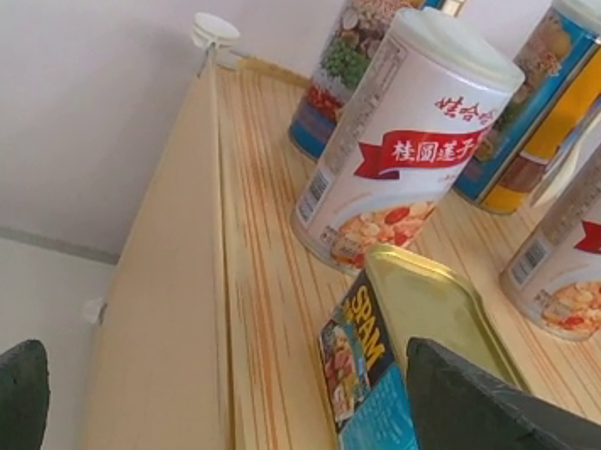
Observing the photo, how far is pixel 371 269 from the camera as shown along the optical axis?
25.7 cm

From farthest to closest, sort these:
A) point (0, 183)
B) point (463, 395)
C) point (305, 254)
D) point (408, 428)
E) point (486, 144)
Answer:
point (0, 183)
point (486, 144)
point (305, 254)
point (408, 428)
point (463, 395)

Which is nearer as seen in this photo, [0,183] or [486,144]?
[486,144]

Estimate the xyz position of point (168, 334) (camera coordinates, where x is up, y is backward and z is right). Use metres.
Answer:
(-0.056, -0.328, -0.067)

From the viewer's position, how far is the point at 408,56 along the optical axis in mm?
300

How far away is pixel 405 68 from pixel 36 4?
0.40 meters

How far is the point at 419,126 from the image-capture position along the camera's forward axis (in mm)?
307

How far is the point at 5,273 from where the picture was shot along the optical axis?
62.9cm

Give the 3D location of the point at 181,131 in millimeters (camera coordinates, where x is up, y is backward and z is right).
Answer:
(69, -485, -88)

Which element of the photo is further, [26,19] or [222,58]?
[26,19]

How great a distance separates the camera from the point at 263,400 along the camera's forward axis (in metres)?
0.24

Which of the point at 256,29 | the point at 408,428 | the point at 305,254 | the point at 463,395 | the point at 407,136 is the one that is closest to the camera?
the point at 463,395

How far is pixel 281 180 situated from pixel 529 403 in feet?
1.00

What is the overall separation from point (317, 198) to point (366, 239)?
3.3 cm

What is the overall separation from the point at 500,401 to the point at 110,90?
1.902 ft

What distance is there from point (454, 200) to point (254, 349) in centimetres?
27.1

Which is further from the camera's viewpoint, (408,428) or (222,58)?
(222,58)

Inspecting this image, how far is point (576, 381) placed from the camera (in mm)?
361

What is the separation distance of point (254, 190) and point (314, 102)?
96mm

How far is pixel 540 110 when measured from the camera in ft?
1.49

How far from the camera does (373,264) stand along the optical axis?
0.26 m

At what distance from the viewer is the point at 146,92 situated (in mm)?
630

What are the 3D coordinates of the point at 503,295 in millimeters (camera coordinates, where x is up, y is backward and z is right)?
(-43, -407, 121)
